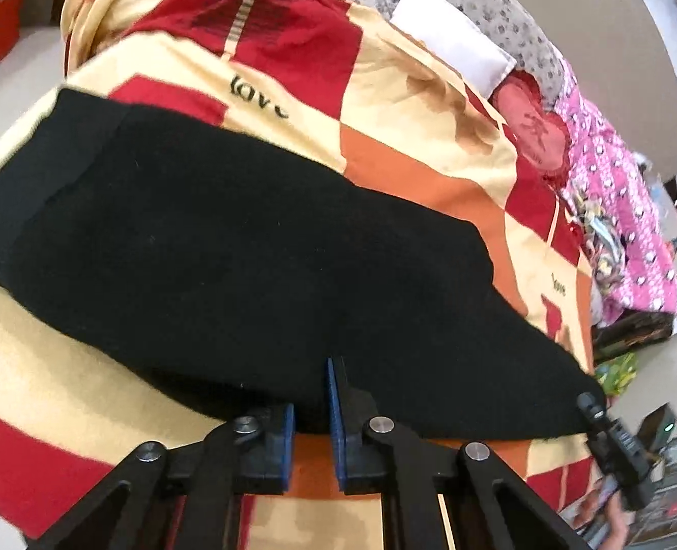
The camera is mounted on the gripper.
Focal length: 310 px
Can you see the checked blanket? yes
Who's farther from the camera here, point (520, 88) or point (520, 227)? point (520, 88)
Camera distance of the black pants near (238, 264)? [centimetres] Just the number. Write "not visible" for anything that's not in the picture. 13.2
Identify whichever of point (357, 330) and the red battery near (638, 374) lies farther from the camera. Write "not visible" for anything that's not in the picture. not visible
